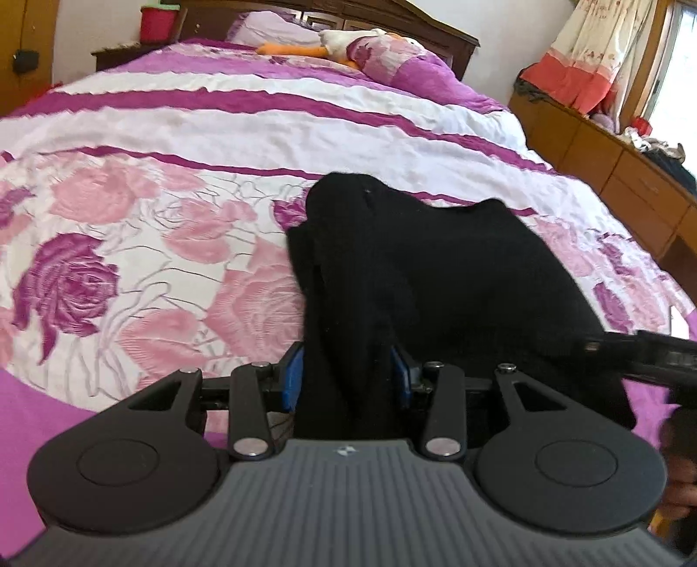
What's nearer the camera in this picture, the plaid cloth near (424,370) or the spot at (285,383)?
I don't see a plaid cloth.
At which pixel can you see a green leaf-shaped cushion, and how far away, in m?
I can't tell, because I don't see any green leaf-shaped cushion.
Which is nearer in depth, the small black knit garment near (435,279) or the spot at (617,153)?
the small black knit garment near (435,279)
